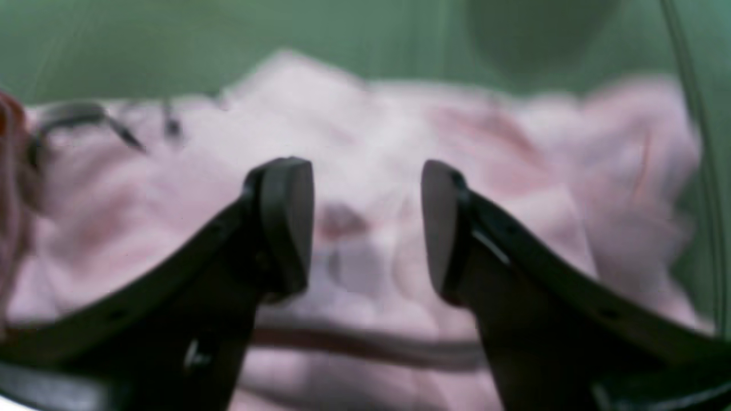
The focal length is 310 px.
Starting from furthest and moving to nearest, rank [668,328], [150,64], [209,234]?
[150,64] > [209,234] > [668,328]

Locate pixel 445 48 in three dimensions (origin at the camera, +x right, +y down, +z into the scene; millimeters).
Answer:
(45, -90, 177)

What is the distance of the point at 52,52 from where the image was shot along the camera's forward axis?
199 millimetres

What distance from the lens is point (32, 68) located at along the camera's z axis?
196mm

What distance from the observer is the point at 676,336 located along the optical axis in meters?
0.047

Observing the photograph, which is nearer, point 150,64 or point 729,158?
point 729,158

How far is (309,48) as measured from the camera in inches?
7.22

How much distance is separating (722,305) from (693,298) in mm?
12

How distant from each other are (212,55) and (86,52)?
0.089 metres

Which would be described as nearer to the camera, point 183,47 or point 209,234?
point 209,234

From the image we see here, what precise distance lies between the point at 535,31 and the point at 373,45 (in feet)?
0.303

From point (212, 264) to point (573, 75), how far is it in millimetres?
194

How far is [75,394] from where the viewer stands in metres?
0.040

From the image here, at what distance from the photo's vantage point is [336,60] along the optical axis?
180mm

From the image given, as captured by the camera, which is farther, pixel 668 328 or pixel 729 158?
pixel 729 158

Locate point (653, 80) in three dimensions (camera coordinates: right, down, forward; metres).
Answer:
(0.150, -0.066, 0.161)

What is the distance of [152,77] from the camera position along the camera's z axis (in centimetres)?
18.6

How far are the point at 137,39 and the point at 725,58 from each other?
0.341m

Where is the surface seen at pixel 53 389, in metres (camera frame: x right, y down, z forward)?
(-0.040, 0.024, 0.039)

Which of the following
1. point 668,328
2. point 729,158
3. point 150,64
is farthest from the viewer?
point 150,64

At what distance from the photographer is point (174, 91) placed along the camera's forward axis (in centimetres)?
18.0

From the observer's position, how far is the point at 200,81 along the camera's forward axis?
180 millimetres

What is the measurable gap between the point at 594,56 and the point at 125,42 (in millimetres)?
281
